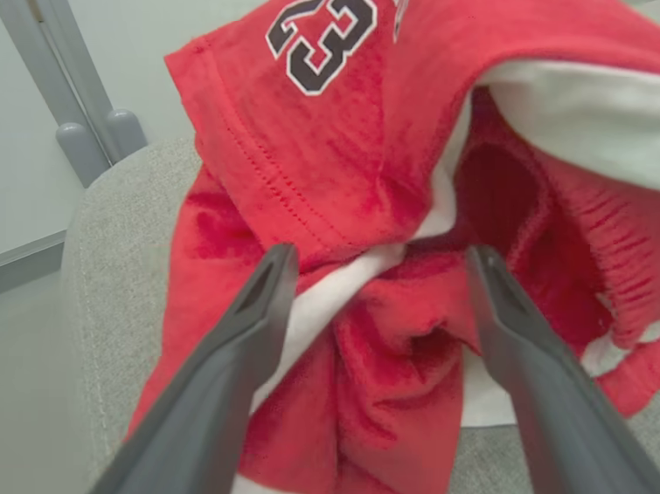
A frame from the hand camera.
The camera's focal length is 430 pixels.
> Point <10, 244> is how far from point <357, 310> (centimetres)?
73.5
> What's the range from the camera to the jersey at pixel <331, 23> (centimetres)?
11.9
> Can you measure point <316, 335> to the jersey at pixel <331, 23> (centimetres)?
8.7
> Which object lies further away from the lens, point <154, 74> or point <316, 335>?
point <154, 74>
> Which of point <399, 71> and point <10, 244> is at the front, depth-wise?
point <399, 71>
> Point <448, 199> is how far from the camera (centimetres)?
11.0
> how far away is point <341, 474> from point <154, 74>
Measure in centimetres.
62.9
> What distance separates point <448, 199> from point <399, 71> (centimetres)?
3.5
